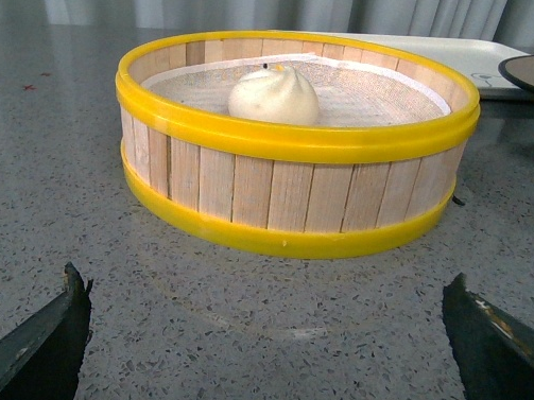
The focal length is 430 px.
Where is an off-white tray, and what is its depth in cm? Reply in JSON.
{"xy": [480, 55], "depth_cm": 64.4}
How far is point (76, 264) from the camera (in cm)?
19.7
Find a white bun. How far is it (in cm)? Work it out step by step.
Position in the image: (275, 96)
Edges: (233, 89), (317, 98)
Span in pixels = √((317 − 233)² + (98 − 89)²) = 84 px
Real span ≈ 5.3 cm
Distance = focal length × real span ÷ span in pixels = 430 × 5.3 ÷ 84 = 27.1 cm
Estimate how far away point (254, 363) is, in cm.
15.5
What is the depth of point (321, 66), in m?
0.358
